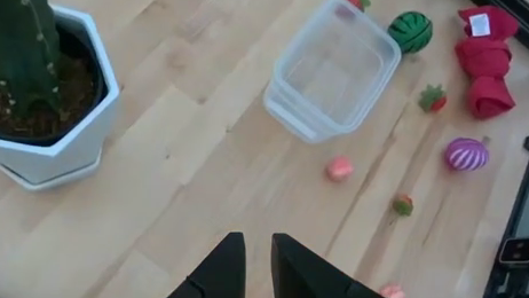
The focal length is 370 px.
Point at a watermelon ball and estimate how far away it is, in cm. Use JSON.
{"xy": [411, 28], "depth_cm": 55.0}
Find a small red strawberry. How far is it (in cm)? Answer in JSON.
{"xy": [434, 100], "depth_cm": 56.0}
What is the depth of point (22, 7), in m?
0.19
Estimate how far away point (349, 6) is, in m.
0.48
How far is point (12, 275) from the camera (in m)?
0.36
